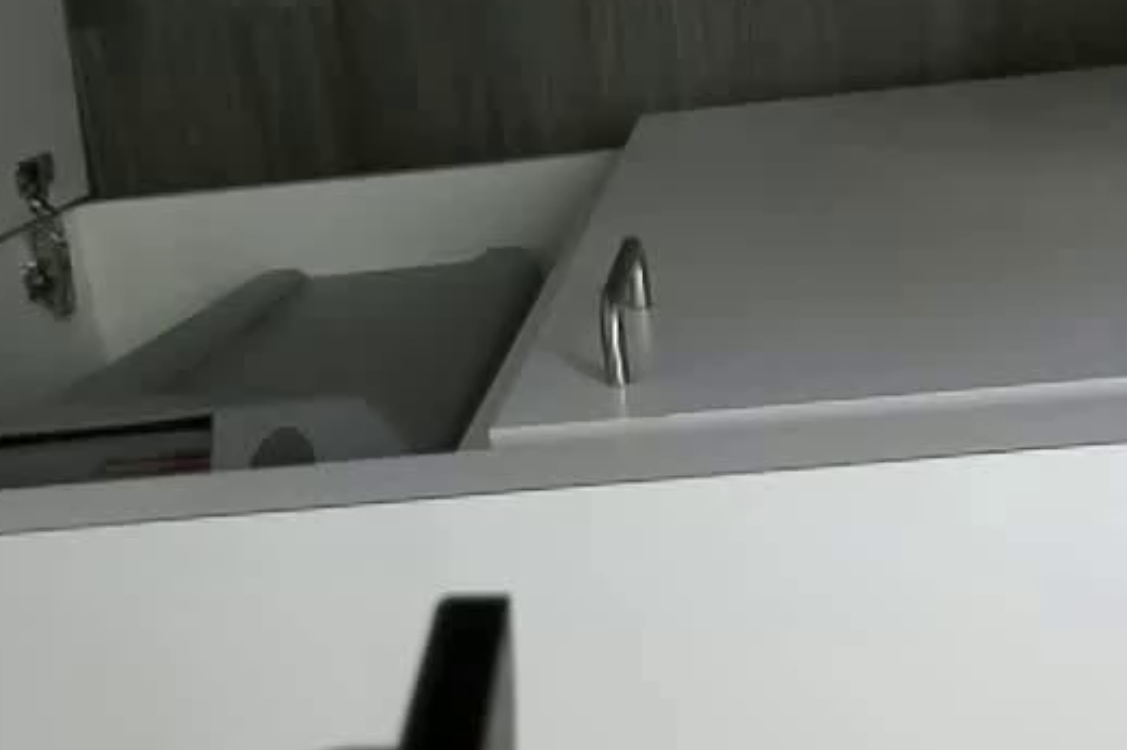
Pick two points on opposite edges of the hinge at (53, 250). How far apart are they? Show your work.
Real size ~ 11.8 cm
Edges: (46, 154), (58, 316)
Size in the image = sqrt((58 - 46)**2 + (316 - 154)**2) = 162 px
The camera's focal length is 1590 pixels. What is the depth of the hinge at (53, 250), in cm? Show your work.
Distance = focal length * real size / size in the image = 1590 * 11.8 / 162 = 115.8 cm
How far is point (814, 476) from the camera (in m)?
0.448
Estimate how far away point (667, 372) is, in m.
0.566
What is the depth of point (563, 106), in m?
1.307
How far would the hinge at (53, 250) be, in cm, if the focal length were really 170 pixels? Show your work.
Distance = focal length * real size / size in the image = 170 * 11.8 / 162 = 12.4 cm
